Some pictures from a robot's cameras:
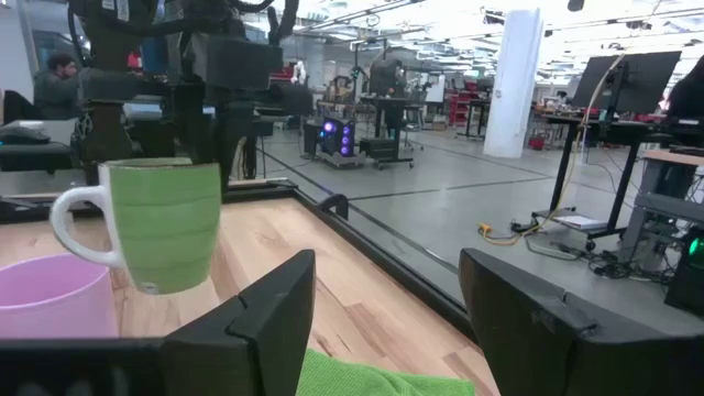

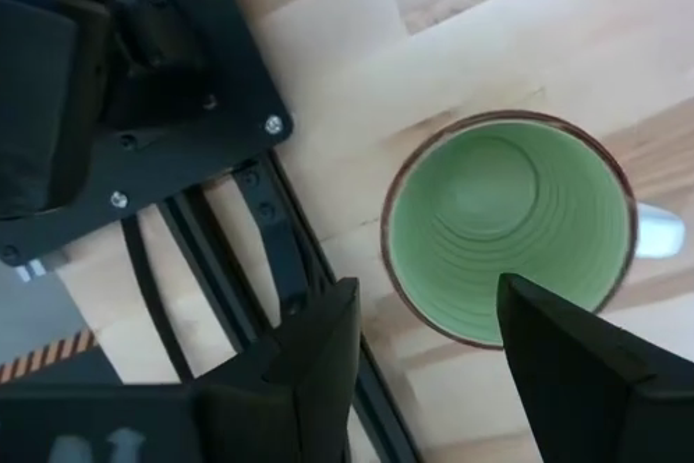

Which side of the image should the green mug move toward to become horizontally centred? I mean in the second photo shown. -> Left
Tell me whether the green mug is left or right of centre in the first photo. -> Left
